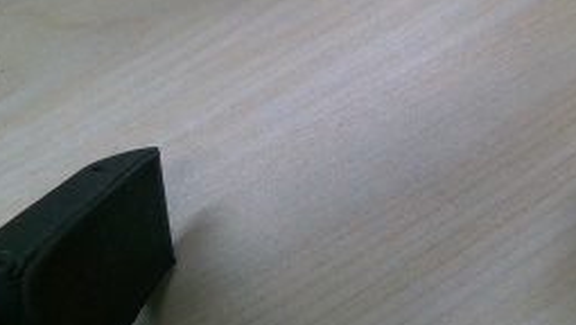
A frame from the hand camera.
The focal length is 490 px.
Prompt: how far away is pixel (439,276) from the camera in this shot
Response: about 3.9 inches

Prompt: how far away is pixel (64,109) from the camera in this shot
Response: about 5.0 inches

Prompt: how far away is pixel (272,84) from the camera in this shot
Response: about 4.8 inches

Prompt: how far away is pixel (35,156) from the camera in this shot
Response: about 4.9 inches

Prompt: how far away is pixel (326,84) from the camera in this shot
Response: about 4.7 inches

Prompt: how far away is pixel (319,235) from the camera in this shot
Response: about 4.1 inches

